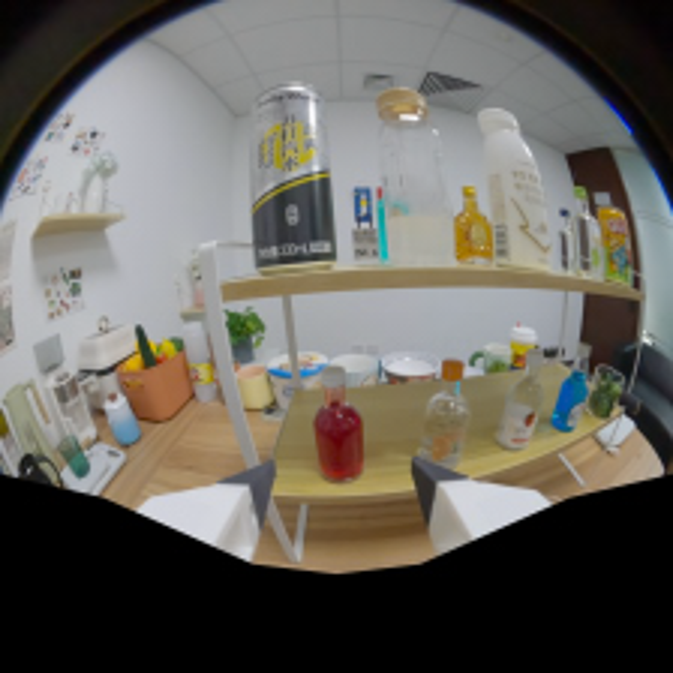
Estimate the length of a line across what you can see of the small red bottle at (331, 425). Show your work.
Real size ~ 3.6 cm
Edge pixels: (313, 425), (362, 425)
Apparent size = 362 - 313 = 49 px
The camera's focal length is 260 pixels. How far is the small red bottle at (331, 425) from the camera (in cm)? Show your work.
Depth = focal length * real size / apparent size = 260 * 3.6 / 49 = 19.1 cm
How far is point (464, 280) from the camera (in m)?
0.134
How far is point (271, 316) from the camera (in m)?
2.013
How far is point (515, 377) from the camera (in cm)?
34.1
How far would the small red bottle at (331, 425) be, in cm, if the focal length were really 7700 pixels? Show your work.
Depth = focal length * real size / apparent size = 7700 * 3.6 / 49 = 565.7 cm
